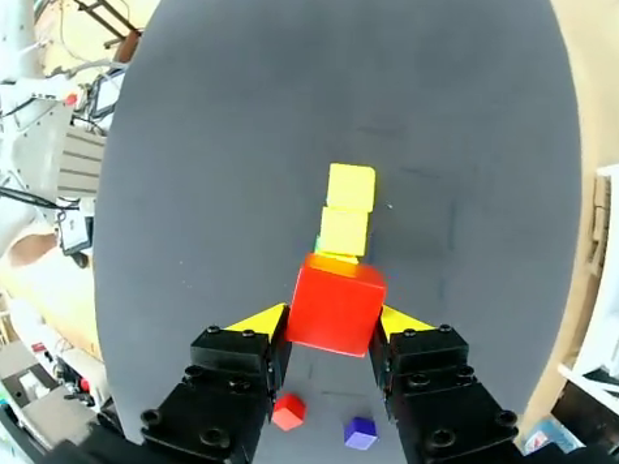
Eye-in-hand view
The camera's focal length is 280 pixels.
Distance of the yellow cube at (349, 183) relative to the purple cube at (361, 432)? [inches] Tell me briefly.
Roughly 11.3 inches.

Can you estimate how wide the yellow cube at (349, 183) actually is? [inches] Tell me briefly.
That'd be about 1.2 inches.

